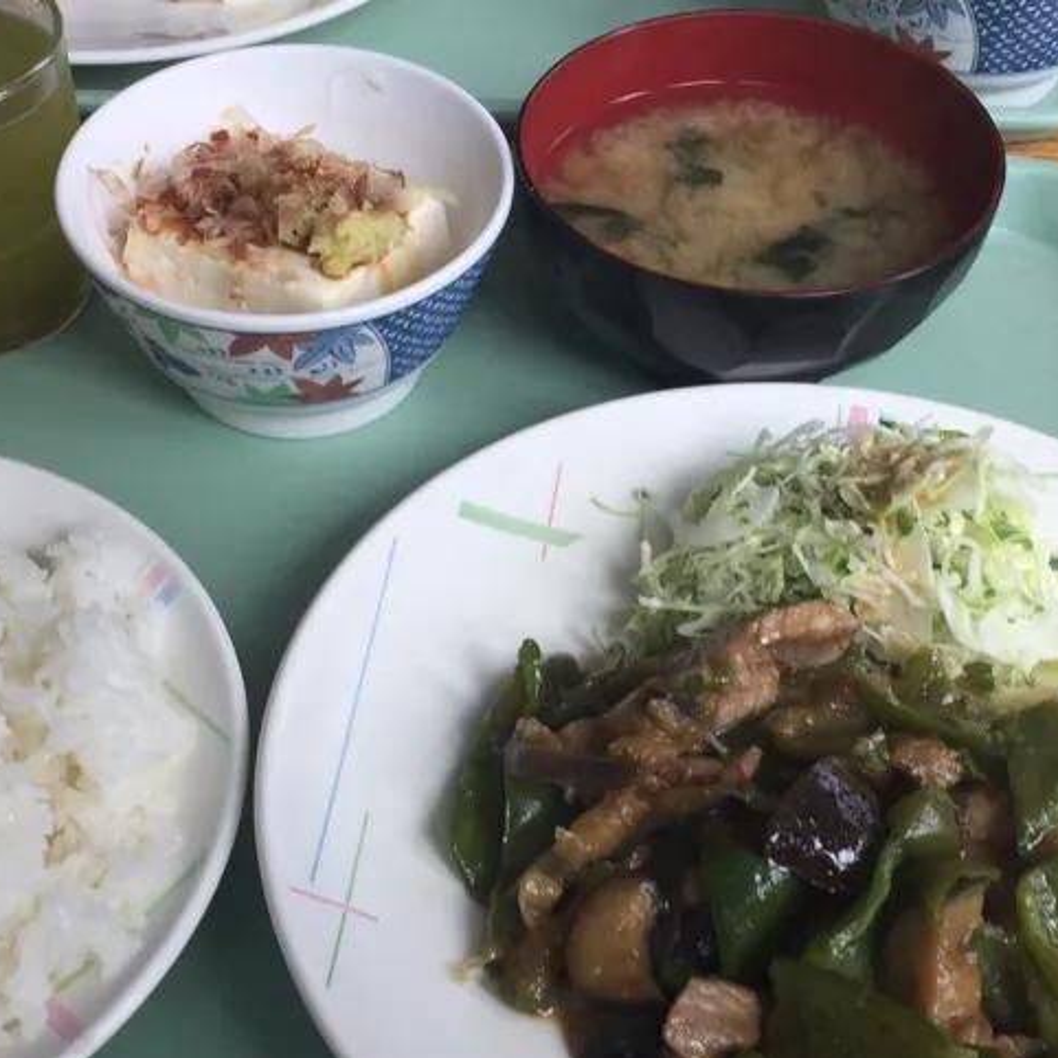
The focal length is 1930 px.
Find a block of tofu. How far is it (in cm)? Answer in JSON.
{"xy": [277, 227], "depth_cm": 42.2}
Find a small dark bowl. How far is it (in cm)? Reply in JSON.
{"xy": [791, 82], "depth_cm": 48.1}
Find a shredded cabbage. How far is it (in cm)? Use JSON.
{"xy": [870, 549], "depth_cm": 40.2}
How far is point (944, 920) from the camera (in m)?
0.328
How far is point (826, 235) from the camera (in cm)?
45.2
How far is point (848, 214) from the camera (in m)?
0.457
